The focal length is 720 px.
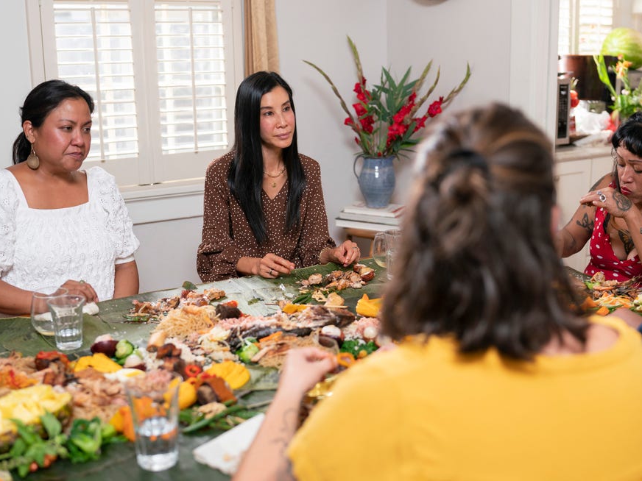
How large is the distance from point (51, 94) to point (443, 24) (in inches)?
97.2

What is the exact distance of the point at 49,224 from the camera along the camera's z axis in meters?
2.74

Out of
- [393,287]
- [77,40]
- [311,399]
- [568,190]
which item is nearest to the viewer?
[393,287]

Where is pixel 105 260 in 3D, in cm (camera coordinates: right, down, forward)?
(-85, 8, 285)

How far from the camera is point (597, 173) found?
4.56 metres

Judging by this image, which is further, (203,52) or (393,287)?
(203,52)

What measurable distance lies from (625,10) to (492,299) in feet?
17.4

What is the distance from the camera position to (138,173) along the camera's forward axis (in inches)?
153

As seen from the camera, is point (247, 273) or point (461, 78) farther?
point (461, 78)

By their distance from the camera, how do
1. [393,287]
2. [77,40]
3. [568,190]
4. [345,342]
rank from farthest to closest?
[568,190]
[77,40]
[345,342]
[393,287]

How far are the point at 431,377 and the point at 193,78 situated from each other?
10.9 feet

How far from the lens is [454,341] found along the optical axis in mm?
986

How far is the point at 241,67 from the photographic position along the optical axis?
410cm

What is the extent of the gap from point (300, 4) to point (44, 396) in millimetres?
3352

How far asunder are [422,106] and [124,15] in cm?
186

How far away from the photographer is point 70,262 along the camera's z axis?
9.08 feet

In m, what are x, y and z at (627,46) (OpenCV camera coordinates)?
(2.14, -1.35, 4.98)

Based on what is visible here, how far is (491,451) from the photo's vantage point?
948 millimetres

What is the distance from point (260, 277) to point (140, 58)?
184 centimetres

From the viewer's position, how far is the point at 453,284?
969 millimetres

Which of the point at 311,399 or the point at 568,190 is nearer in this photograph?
the point at 311,399

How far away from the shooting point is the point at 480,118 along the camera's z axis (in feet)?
3.28

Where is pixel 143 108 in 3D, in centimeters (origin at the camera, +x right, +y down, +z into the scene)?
(-95, -71, 386)
